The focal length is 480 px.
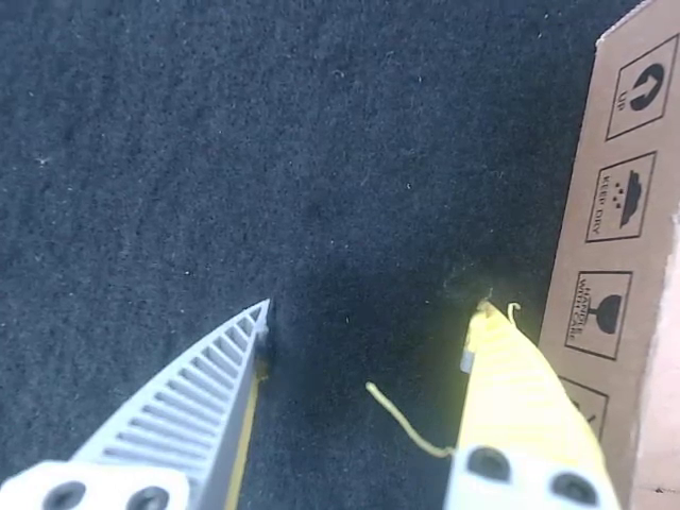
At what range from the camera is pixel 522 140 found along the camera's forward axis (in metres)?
0.156

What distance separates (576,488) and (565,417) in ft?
0.051

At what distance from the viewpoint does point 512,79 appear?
156 millimetres

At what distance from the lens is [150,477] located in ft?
0.224

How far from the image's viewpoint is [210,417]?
0.086 m

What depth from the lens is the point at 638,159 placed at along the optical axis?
12.1cm

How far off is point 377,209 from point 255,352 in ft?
0.210

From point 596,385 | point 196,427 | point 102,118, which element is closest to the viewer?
point 196,427

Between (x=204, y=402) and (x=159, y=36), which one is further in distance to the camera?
(x=159, y=36)

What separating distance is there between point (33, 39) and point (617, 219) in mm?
174

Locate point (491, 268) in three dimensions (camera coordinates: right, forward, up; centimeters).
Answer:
(5.2, 15.4, -0.7)

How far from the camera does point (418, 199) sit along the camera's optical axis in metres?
0.153

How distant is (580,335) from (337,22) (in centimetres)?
11.6

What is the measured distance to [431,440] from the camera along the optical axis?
0.494 ft

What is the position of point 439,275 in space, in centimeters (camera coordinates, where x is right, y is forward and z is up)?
(3.5, 15.2, -0.9)

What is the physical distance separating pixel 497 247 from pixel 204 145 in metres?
0.097

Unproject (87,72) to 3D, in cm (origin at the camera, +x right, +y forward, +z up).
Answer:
(-7.3, 14.7, 5.3)

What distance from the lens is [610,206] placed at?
129mm

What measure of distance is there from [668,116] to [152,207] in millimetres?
138

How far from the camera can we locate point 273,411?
148 mm

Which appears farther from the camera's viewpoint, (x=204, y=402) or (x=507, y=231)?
(x=507, y=231)

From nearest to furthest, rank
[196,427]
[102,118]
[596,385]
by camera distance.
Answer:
[196,427] < [596,385] < [102,118]

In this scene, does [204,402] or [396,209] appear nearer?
[204,402]
